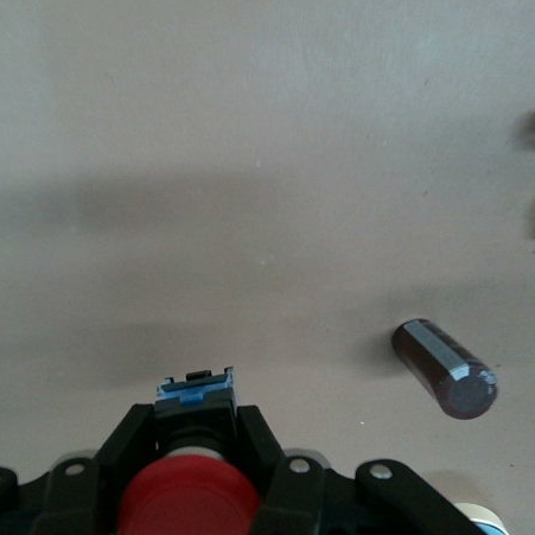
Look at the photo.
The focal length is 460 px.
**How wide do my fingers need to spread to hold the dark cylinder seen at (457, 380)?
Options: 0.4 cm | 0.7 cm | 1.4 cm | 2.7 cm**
2.7 cm

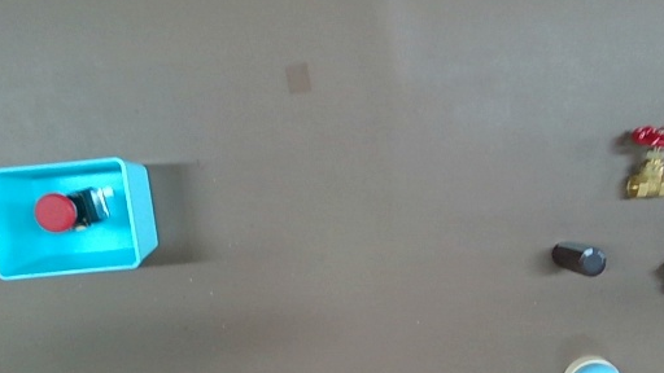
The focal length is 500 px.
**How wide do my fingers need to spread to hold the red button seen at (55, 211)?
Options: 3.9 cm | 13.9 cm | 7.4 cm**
3.9 cm

